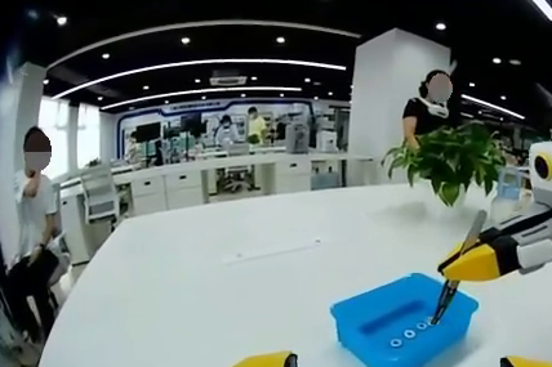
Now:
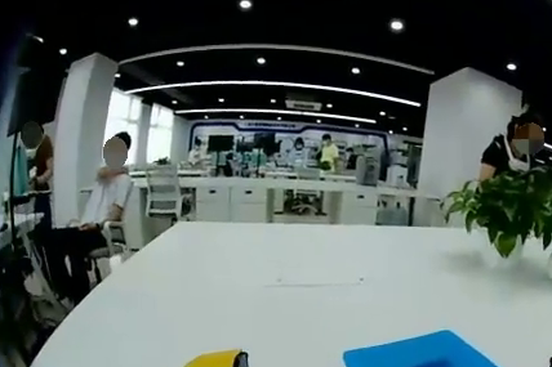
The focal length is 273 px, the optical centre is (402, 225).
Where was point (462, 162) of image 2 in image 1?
[389, 122]
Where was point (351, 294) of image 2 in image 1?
[313, 256]
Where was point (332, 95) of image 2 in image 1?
[256, 68]
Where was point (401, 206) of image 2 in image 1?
[333, 170]
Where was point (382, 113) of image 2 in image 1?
[307, 80]
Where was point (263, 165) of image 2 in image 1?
[192, 148]
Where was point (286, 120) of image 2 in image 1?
[211, 98]
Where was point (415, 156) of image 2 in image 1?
[343, 119]
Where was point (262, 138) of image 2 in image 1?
[188, 120]
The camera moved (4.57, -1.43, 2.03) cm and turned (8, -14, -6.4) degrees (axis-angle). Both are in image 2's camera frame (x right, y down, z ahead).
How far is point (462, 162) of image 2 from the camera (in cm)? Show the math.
Match in image 1: (389, 122)
Lens distortion: too large to triangulate
Depth by eye ≈ 297.9 cm
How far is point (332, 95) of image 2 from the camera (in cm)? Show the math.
Match in image 1: (256, 68)
Lens distortion: too large to triangulate
Depth by eye ≈ 512.8 cm
